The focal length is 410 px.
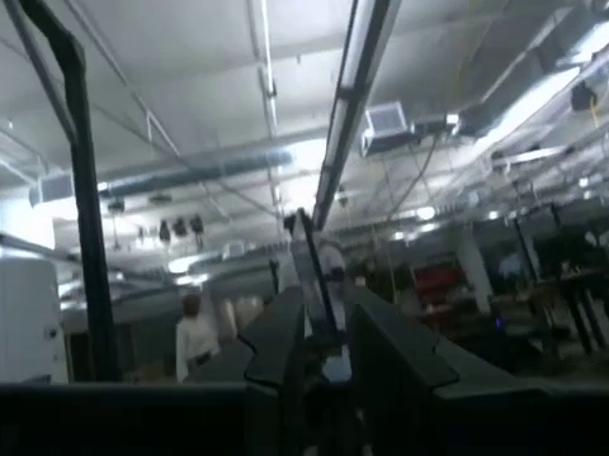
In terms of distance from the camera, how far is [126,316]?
4358mm

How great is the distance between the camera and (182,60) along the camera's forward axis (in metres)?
2.678

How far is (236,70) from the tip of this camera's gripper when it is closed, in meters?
3.064

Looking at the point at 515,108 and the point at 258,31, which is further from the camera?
the point at 515,108

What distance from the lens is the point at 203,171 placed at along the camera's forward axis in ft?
12.172

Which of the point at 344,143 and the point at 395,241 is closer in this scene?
the point at 344,143

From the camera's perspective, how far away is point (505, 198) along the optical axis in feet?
16.133

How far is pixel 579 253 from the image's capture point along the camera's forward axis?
464.5 cm

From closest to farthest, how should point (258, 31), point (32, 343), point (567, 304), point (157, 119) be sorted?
point (258, 31) < point (157, 119) < point (32, 343) < point (567, 304)

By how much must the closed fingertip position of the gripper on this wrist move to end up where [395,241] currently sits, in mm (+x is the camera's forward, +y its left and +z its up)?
(4659, -1024, -133)

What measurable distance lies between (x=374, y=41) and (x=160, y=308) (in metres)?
3.474

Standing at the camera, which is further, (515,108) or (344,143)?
(515,108)

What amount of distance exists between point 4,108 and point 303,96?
7.144ft

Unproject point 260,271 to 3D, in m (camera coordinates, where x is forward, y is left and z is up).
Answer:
(4.737, 0.511, -0.504)

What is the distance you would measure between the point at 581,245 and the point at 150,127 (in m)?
4.644

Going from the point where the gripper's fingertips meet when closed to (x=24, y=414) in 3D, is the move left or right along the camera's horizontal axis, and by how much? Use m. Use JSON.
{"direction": "left", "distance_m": 0.030}

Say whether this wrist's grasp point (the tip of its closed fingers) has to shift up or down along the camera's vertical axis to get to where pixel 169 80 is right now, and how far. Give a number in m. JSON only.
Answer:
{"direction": "up", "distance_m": 1.047}

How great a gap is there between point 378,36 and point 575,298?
3.811 meters

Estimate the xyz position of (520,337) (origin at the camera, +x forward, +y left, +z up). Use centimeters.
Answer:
(444.2, -228.7, -116.4)

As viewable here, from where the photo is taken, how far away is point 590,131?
15.342 ft

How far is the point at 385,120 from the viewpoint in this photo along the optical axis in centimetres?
375.7

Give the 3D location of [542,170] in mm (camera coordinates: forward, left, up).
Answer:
(5003, -2820, 687)

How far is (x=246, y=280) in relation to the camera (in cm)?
468.1

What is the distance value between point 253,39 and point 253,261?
2.659 m

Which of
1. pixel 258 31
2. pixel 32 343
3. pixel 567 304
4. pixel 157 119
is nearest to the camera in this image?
pixel 258 31

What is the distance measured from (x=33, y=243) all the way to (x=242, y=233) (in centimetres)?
214.3

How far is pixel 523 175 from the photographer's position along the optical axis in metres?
5.006
